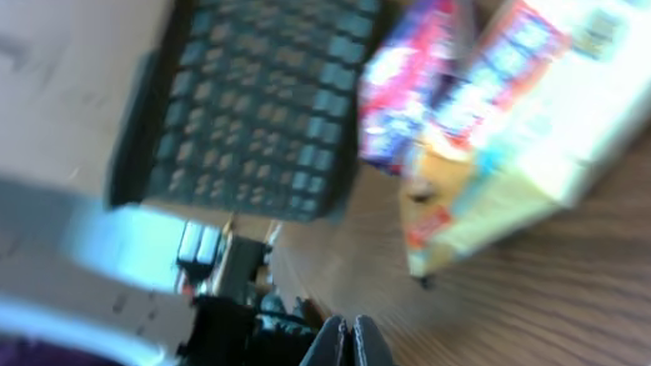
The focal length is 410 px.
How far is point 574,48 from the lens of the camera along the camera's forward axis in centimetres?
17.6

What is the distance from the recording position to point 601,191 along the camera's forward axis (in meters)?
0.184

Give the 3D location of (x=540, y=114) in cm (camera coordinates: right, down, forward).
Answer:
(10.8, -3.5, 19.8)

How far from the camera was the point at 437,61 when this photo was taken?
282mm

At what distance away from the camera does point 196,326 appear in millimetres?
385

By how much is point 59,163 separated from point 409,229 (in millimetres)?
867

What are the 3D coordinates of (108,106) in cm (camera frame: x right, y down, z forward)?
(-46.2, -16.2, 89.0)

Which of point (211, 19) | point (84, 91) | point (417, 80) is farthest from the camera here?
point (84, 91)

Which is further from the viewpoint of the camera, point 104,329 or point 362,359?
point 104,329

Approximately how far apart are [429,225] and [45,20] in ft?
3.067

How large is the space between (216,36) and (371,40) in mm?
201

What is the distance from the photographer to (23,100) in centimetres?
83.5

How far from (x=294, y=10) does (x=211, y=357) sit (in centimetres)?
39.7

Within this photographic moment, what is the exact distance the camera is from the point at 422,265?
23.8cm

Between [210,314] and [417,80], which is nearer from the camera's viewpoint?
[417,80]

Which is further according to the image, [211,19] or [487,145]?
[211,19]

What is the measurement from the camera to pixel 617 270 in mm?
166

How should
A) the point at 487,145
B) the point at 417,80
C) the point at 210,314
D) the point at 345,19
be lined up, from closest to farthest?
the point at 487,145 → the point at 417,80 → the point at 210,314 → the point at 345,19

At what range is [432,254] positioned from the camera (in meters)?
0.234

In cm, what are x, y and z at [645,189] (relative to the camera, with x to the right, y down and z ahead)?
(13.7, 0.3, 16.5)

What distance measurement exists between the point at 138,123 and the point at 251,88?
0.130 metres

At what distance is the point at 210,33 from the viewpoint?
0.465 m

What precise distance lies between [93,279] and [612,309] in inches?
14.39
